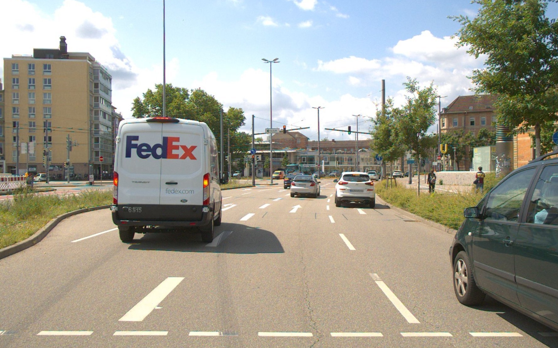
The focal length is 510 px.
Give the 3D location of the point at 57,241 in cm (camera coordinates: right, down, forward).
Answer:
(-481, 140, 1102)

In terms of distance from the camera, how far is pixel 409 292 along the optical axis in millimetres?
6744

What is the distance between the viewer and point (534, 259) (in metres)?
4.41

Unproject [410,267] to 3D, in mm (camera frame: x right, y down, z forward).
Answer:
(2212, 1506, 8523)

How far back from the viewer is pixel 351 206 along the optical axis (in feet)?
79.5

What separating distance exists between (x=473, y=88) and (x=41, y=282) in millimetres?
9202

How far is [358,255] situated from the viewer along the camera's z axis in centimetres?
970

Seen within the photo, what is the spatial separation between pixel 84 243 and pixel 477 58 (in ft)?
30.7

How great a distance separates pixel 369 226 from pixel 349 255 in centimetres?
539

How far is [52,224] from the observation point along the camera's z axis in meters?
13.3

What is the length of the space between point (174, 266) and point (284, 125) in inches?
1807

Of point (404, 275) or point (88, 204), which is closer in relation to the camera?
point (404, 275)

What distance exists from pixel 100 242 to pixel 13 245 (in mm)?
1806

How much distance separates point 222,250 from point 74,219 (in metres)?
7.80

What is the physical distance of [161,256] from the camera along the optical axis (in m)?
9.22

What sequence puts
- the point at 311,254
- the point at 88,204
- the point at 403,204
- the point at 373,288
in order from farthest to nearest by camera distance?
the point at 403,204 → the point at 88,204 → the point at 311,254 → the point at 373,288

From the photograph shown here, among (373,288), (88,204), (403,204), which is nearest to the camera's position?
(373,288)

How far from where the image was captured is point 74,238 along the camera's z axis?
37.8 feet

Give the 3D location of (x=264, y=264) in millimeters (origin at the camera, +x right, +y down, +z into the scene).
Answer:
(-249, 1464, 8518)

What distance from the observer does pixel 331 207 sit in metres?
23.3

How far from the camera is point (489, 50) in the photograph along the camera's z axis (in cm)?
1031

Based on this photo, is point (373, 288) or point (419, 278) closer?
point (373, 288)

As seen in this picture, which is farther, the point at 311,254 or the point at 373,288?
the point at 311,254
